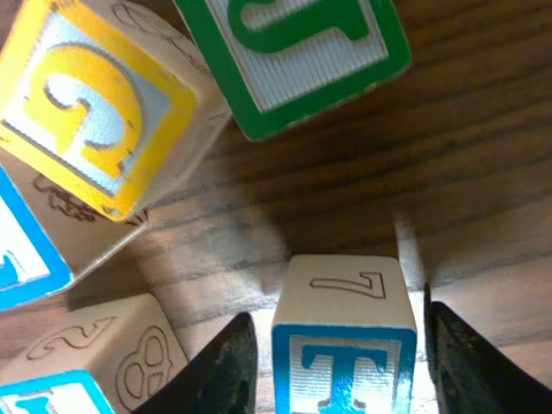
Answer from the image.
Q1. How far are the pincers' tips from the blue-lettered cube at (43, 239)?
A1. About 2.6 in.

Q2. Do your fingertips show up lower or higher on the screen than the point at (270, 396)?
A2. Higher.

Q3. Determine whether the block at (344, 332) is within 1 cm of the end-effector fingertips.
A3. No.

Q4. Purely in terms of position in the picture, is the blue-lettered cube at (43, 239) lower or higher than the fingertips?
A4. Higher.

